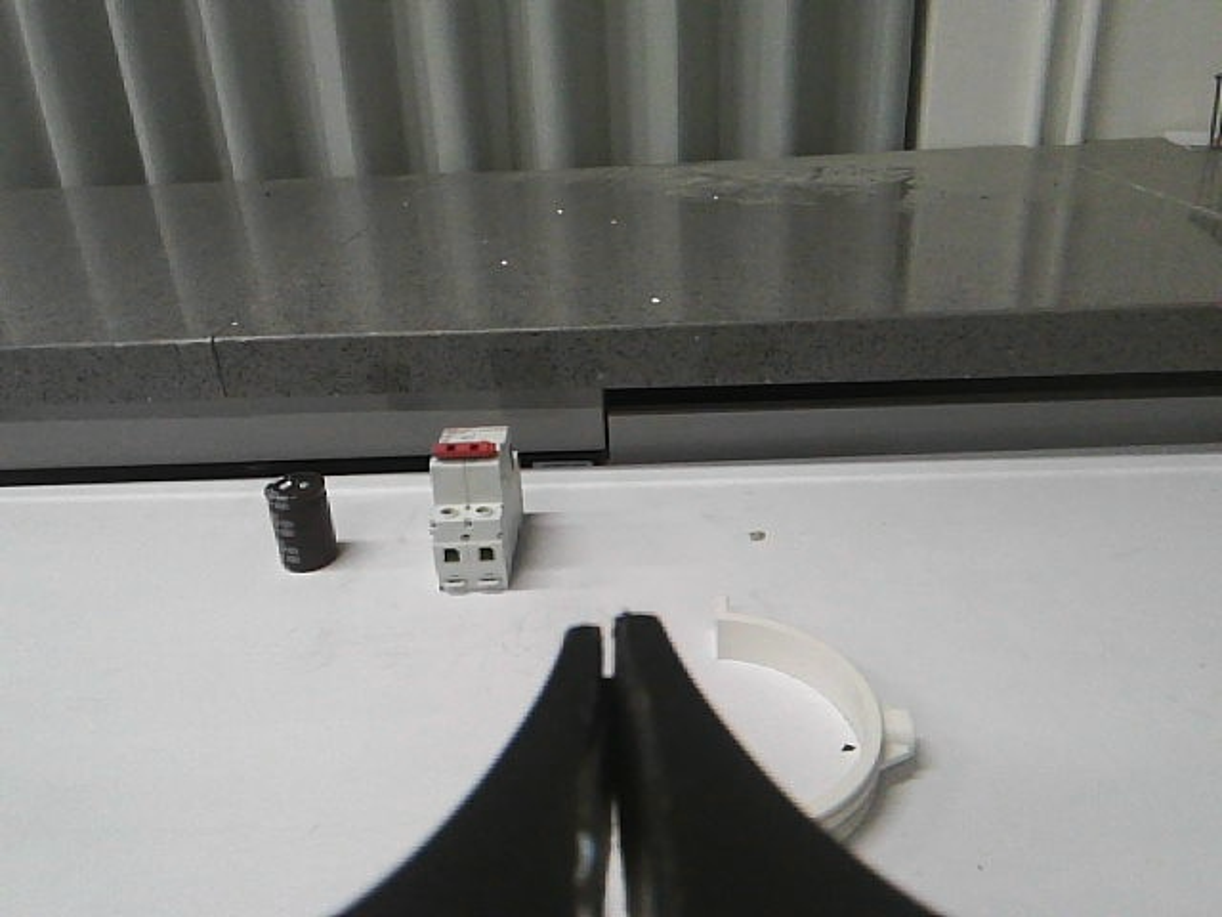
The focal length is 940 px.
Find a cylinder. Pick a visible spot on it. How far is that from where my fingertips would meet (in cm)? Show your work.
Where the fingertips would meet: pixel (629, 694), depth ≈ 11.7 cm
Cylinder: pixel (298, 505), depth ≈ 48.6 cm
Forward = object depth − fingertip depth = 48.6 − 11.7 = 36.9 cm
Right of the fingertips ≈ -16.1 cm
Down from the fingertips ≈ 0.4 cm
Total distance = √(forward² + right² + down²) = √(36.9² + (-16.1)² + 0.4²) = 40.3 cm
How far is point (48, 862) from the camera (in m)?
0.34
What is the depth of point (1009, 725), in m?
0.37
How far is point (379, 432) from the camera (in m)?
0.59
